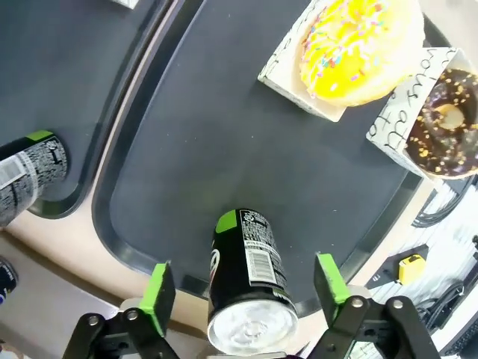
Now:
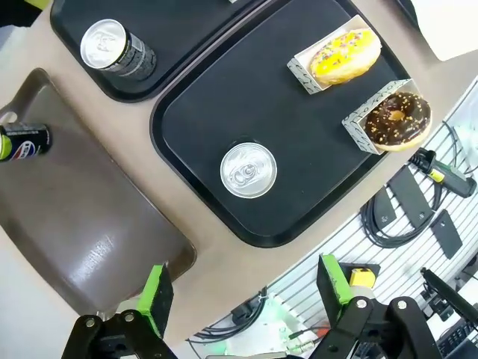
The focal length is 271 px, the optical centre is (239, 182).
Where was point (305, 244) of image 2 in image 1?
hidden
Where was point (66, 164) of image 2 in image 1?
[40, 291]
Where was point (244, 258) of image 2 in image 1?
hidden
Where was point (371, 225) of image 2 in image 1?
hidden
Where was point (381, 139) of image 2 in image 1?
[438, 169]
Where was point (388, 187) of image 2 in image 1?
hidden
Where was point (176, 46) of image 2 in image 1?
[80, 115]
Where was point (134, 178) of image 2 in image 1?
[116, 291]
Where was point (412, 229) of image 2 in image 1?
[454, 195]
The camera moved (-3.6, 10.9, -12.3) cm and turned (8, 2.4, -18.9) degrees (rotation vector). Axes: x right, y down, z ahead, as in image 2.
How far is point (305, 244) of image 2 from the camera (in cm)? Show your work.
In image 1: hidden, so can't triangulate
Estimated depth ≈ 38.8 cm
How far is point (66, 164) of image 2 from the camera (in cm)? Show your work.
In image 1: (40, 291)
Lens distortion: too large to triangulate
Estimated depth ≈ 35.7 cm
